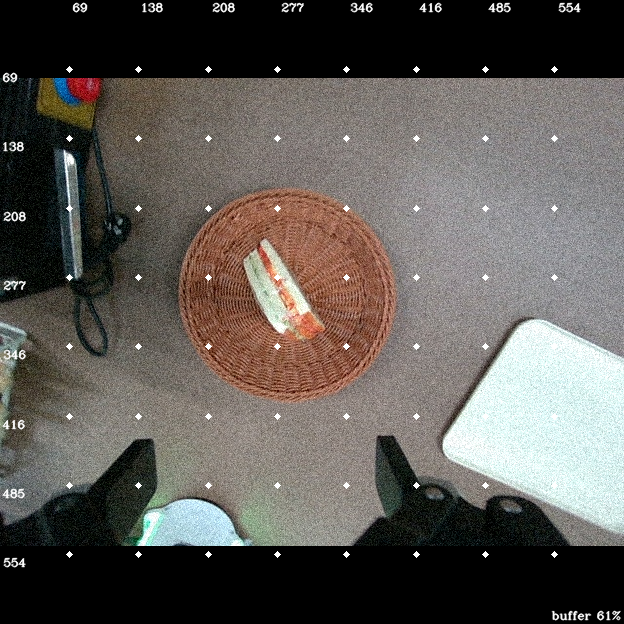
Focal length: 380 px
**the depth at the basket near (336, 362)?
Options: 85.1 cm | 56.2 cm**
56.2 cm

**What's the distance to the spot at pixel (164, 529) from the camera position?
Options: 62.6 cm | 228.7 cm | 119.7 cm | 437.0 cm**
62.6 cm

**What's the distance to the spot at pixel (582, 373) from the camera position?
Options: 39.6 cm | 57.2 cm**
57.2 cm

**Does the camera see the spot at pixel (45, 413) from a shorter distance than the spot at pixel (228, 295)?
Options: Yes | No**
No

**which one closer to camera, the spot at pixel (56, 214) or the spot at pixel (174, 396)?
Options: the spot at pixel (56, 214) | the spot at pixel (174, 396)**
the spot at pixel (56, 214)

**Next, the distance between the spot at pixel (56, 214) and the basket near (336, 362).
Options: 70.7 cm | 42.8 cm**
42.8 cm

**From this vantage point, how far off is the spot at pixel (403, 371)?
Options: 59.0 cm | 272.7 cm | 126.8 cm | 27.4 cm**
59.0 cm

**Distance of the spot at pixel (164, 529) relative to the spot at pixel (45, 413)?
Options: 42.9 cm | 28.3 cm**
28.3 cm

